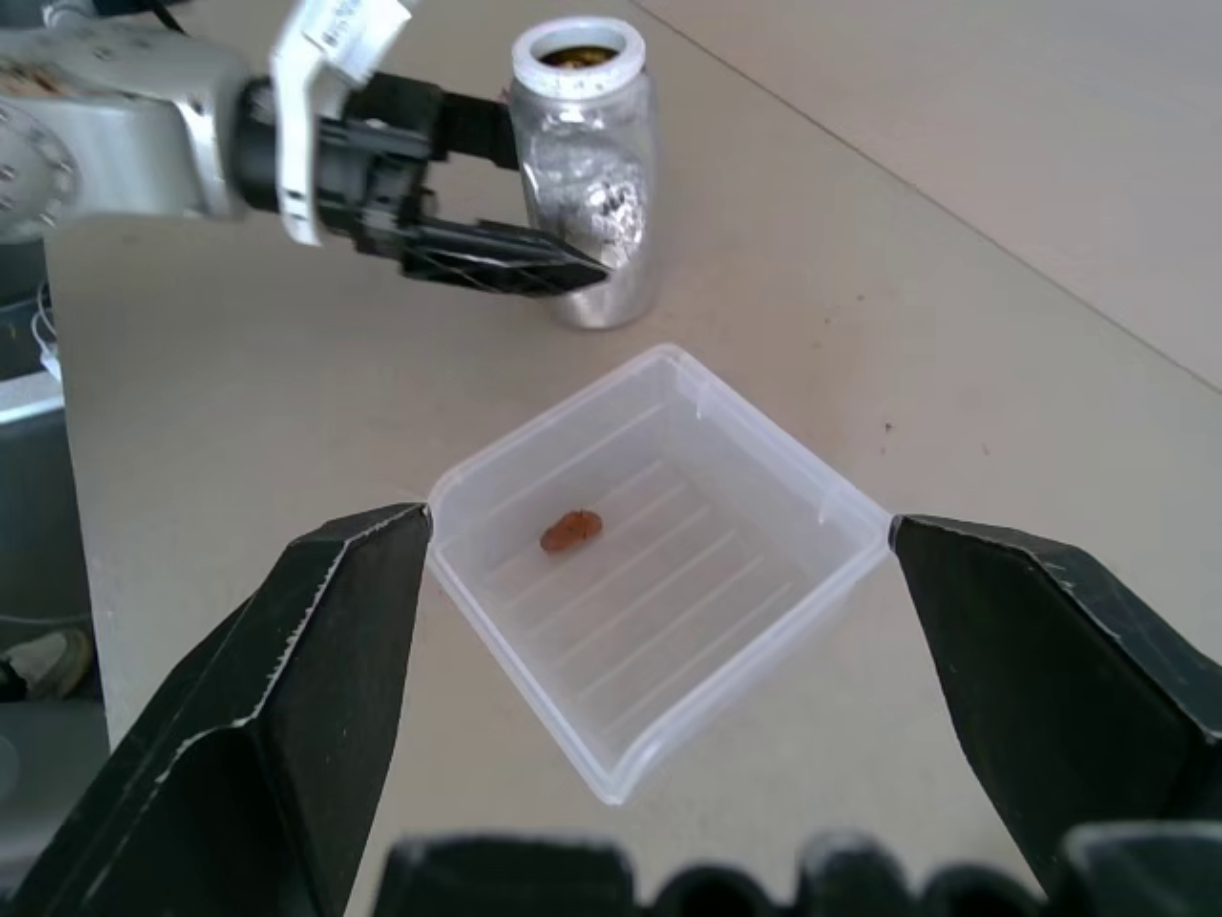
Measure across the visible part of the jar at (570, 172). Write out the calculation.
True size ≈ 5.1 cm
Edges: (522, 172), (655, 172)
Size in the image = 655 - 522 = 133 px
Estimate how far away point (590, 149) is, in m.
0.27
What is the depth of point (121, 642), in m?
0.26
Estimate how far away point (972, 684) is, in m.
0.09
